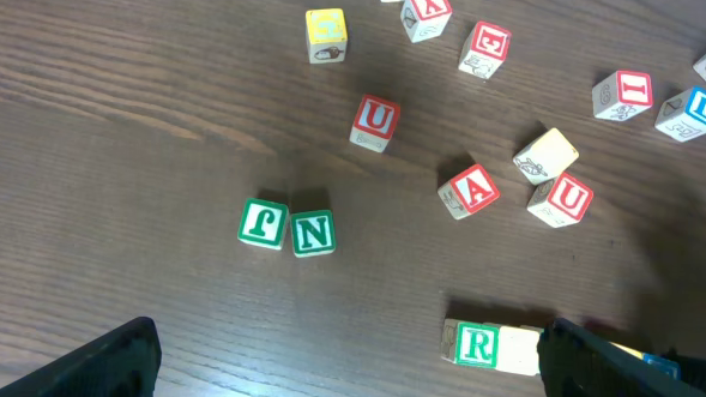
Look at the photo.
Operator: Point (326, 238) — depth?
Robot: 27.3 cm
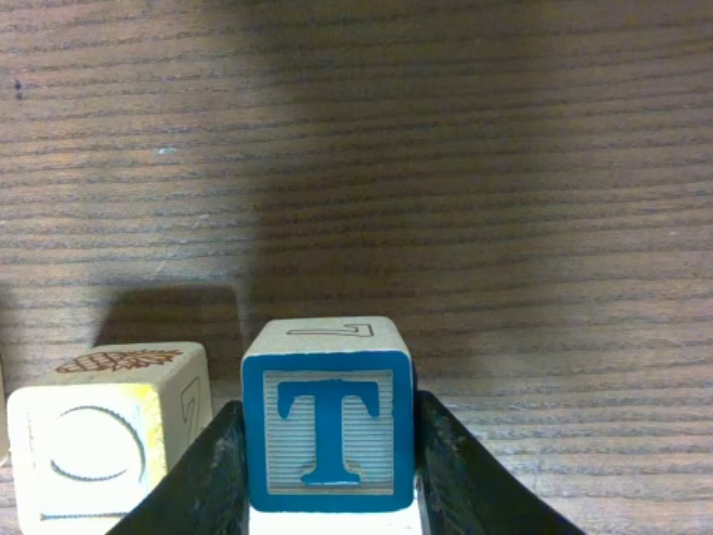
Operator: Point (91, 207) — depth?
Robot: 10.9 cm
